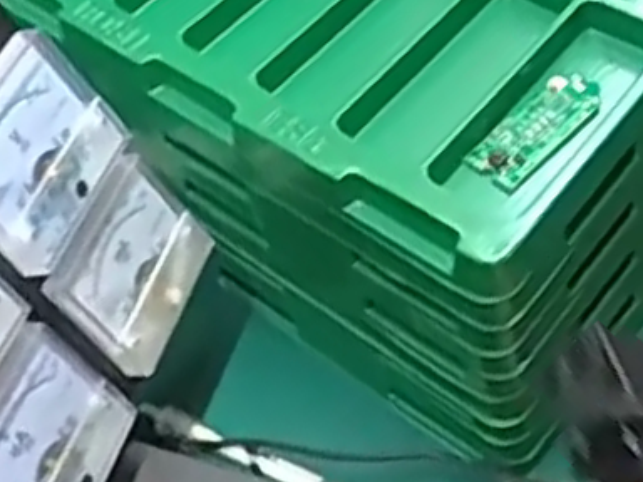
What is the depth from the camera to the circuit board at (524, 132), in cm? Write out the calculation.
Edge pixels: (492, 183), (594, 81)
Real size parallel to the image plane ≈ 5.4 cm
Size in pixels = √((594 − 492)² + (183 − 81)²) = 144 px
Focal length ≈ 1070 px
Depth = focal length × real size ÷ size in pixels = 1070 × 5.4 ÷ 144 = 40.1 cm
